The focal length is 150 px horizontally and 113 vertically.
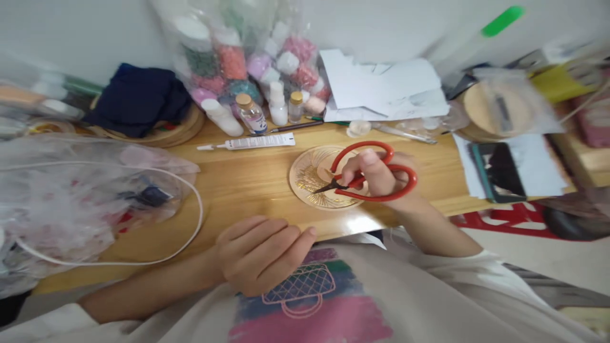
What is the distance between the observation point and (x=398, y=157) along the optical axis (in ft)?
0.44

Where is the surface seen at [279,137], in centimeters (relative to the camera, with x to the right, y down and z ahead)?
(-4.1, -8.3, 26.8)

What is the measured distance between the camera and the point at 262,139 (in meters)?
0.26

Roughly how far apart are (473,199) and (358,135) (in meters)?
0.27

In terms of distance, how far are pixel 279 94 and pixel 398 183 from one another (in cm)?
20.2

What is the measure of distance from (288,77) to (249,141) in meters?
0.13

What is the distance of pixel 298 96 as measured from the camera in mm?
214

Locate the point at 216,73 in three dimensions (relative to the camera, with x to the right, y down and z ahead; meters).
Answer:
(-0.107, -0.162, 0.186)

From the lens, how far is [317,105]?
0.27 m

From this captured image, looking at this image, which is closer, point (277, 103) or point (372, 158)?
point (372, 158)

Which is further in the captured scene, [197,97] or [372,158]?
[197,97]

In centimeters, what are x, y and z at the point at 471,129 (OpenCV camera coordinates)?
(31.6, -10.7, 28.2)

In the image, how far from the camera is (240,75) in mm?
199

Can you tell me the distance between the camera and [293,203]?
0.25 meters

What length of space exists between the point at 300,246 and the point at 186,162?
9.49 inches

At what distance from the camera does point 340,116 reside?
0.27 m

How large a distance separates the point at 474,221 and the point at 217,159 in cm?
133.8

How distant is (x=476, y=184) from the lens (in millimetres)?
289

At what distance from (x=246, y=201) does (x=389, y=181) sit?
211 millimetres

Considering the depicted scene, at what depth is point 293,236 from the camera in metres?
0.13
